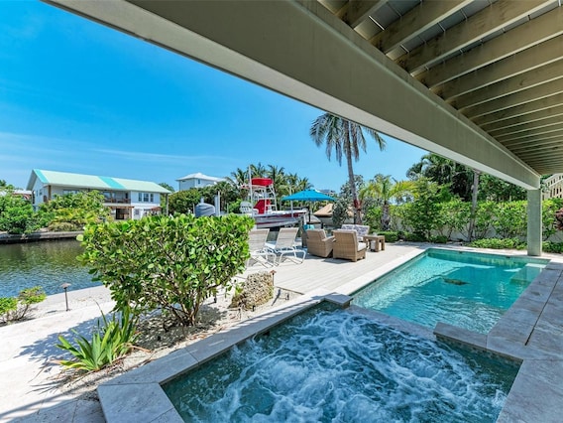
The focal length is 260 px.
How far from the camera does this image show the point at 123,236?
3.15m

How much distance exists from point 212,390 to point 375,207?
14.8 metres

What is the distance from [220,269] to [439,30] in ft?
11.9

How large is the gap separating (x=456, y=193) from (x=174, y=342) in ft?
75.1

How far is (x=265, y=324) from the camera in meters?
3.57

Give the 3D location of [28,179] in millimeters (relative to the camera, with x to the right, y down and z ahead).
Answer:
(-29352, -3721, 31381)

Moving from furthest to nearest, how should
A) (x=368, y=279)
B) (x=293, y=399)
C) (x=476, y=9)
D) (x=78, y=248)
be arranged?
(x=78, y=248), (x=368, y=279), (x=293, y=399), (x=476, y=9)

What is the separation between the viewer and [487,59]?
2.25 m

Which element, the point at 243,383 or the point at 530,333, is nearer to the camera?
the point at 243,383

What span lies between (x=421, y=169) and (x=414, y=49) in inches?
916

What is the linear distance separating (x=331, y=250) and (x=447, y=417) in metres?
6.33

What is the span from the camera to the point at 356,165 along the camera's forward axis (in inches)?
607

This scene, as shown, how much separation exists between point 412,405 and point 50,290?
8.84 m

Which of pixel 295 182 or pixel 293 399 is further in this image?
pixel 295 182

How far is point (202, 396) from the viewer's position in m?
2.45

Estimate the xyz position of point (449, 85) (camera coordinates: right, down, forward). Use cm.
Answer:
(197, -146, 290)

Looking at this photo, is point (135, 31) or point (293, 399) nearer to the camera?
point (135, 31)

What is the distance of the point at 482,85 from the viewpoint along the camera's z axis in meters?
2.63

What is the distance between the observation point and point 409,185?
43.3ft

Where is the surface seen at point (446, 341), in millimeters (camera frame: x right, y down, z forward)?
(2096, 1639, 3142)

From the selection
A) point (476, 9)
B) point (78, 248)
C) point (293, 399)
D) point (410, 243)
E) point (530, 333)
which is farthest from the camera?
point (78, 248)

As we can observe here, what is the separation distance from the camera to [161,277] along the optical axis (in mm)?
3347

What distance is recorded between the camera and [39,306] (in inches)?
194
